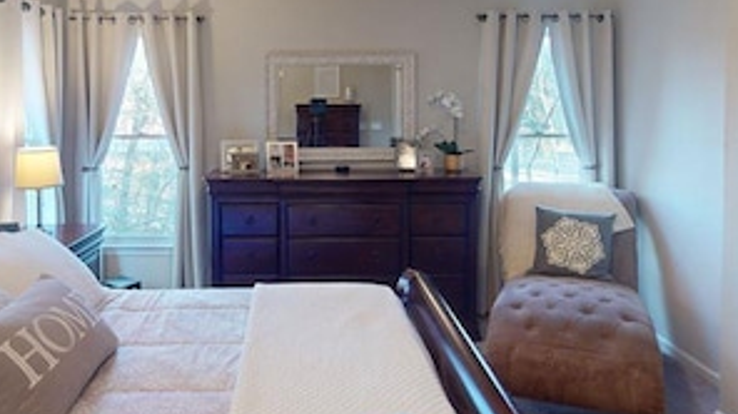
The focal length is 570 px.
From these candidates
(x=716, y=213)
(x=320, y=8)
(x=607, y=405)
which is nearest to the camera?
(x=607, y=405)

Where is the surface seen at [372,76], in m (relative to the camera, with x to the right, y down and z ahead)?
(0.01, -0.93, 3.94)

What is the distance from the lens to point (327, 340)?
1.88 metres

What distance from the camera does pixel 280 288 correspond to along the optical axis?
2399mm

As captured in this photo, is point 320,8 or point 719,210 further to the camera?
point 320,8

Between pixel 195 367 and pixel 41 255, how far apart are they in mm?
827

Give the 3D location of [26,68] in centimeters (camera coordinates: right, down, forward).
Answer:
(-203, -82, 313)

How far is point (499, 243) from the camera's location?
3776mm

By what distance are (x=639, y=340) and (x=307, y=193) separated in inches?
74.0

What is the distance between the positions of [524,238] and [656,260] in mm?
878

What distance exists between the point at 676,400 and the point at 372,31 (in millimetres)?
2722

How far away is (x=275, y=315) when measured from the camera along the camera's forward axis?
2.08m

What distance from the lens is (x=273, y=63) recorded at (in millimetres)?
3834

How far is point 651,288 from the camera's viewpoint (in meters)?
3.88

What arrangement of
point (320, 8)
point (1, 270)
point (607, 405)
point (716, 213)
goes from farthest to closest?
point (320, 8) > point (716, 213) > point (607, 405) > point (1, 270)

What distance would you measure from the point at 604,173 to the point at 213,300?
2.88 m

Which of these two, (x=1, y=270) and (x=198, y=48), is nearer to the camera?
(x=1, y=270)

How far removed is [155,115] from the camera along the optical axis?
12.6 ft

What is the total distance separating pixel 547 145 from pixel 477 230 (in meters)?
0.88

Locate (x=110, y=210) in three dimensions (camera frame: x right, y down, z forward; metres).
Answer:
(-1.82, 0.01, 3.92)

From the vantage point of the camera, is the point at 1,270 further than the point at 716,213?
No

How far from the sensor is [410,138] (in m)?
3.99

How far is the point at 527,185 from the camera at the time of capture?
3725 millimetres
